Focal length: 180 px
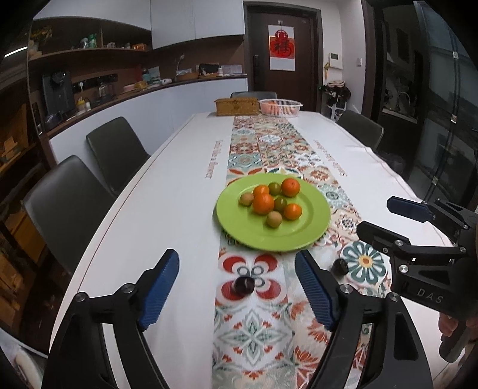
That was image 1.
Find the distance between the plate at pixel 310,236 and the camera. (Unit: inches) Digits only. 11.0
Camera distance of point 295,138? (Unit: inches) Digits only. 26.4
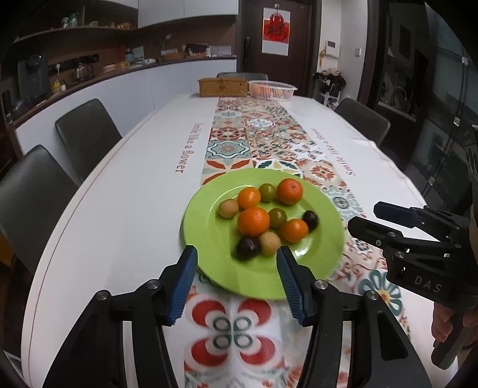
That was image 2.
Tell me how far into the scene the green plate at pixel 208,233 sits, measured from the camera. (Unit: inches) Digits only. 9.0
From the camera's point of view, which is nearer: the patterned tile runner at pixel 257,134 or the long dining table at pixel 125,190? long dining table
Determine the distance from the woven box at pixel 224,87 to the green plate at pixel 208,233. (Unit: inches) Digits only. 33.8
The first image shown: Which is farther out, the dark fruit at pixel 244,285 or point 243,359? dark fruit at pixel 244,285
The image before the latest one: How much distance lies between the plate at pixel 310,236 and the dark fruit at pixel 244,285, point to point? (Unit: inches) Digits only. 5.3
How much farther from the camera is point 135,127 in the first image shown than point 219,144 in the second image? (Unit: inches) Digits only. 29.0
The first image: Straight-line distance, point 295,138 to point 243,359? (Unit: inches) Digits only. 28.0
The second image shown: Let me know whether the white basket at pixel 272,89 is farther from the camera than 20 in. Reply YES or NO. YES
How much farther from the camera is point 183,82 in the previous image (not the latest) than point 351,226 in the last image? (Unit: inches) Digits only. 58.8
